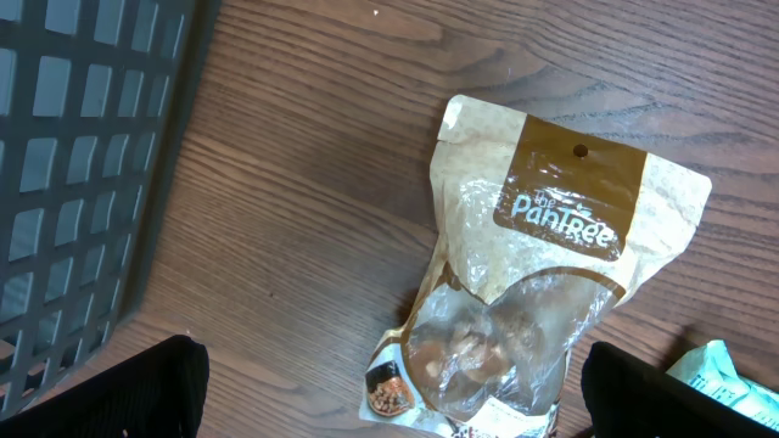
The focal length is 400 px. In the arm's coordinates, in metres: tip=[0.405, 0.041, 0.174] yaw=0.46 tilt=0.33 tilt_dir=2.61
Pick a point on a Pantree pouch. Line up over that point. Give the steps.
Pantree pouch: pixel (569, 211)
Going straight down, the gripper lands at: (437, 230)
Error right in the image ≈ 0.071 m
Error up in the image ≈ 0.018 m
Image right, in the arm's axes = (cos(yaw), sin(yaw)) = (cos(0.46), sin(0.46)) = (0.896, 0.444)
Image up, in the arm's axes = (-sin(yaw), cos(yaw)) = (-0.444, 0.896)
Move = error right × image right + error up × image up = 0.071 × (0.896, 0.444) + 0.018 × (-0.444, 0.896) = (0.056, 0.048) m
New position = tip + move = (0.405, 0.041) + (0.056, 0.048) = (0.461, 0.089) m
Distance to move = √(0.056² + 0.048²) = 0.074 m
Lined up before the move (within 0.02 m)? 0.074 ≥ 0.02, so no
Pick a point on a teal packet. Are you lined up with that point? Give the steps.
Teal packet: pixel (704, 369)
Going straight down, the gripper lands at: (437, 230)
Error right in the image ≈ 0.156 m
Error up in the image ≈ -0.073 m
Image right, in the arm's axes = (cos(yaw), sin(yaw)) = (cos(0.46), sin(0.46)) = (0.896, 0.444)
Image up, in the arm's axes = (-sin(yaw), cos(yaw)) = (-0.444, 0.896)
Move = error right × image right + error up × image up = 0.156 × (0.896, 0.444) + (-0.073) × (-0.444, 0.896) = (0.172, 0.004) m
New position = tip + move = (0.405, 0.041) + (0.172, 0.004) = (0.577, 0.045) m
Distance to move = √(0.172² + 0.004²) = 0.172 m
Lined up (within 0.02 m)? 0.172 ≥ 0.02, so no
